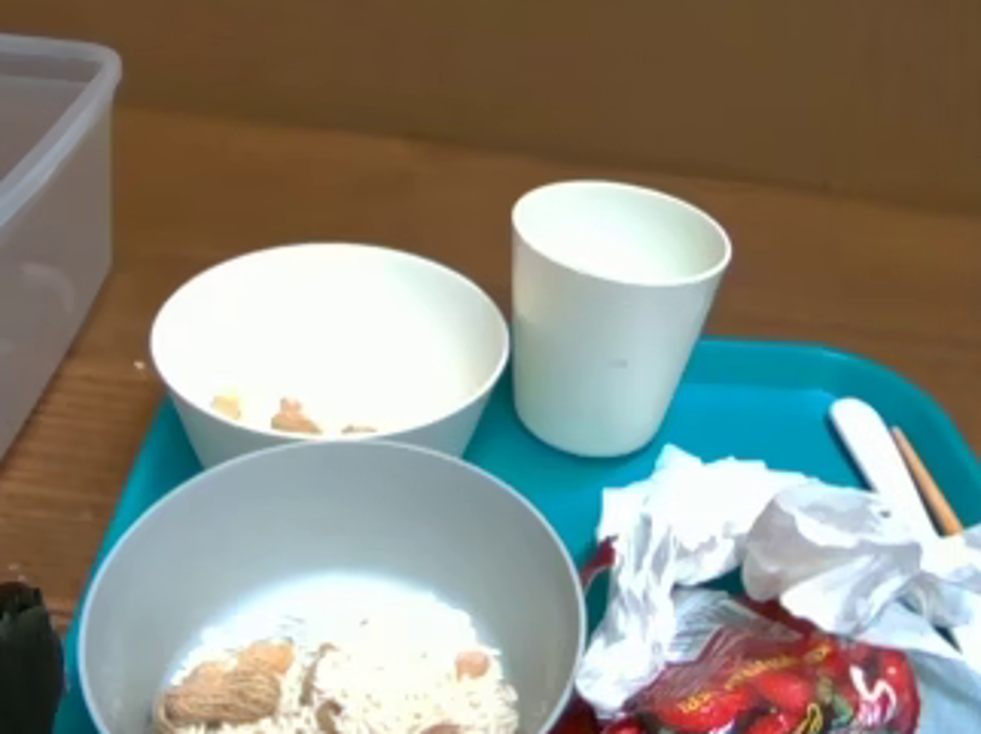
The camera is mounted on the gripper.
In a mirrored, selfie-style preview of this shot, which way from the thin wooden stick at (918, 470) is the crinkled red wrapper at (769, 726): right or left?
right

If the arm reached for the image centre instead of the thin wooden stick at (918, 470), which way would it need to shift to reach the thin wooden stick at (918, 470), right or left?
right

Suppose the small white cup at (607, 363) were placed in the crinkled red wrapper at (769, 726)'s spot. Would it appear larger in the camera image than it does now?
yes

If the small white cup at (607, 363) and the crinkled red wrapper at (769, 726) swapped places, which way would the small white cup at (607, 363) have to move across the image, right or left?
right

Ranked by vertical place in the image, with rank 1 nearest the top edge, which of the crinkled red wrapper at (769, 726) or the thin wooden stick at (918, 470) has the lower-numbered rank?
the thin wooden stick

Trimming the image upward from its lower edge, which of the thin wooden stick at (918, 470) or the crinkled red wrapper at (769, 726) is the first to be trimmed off?
the crinkled red wrapper

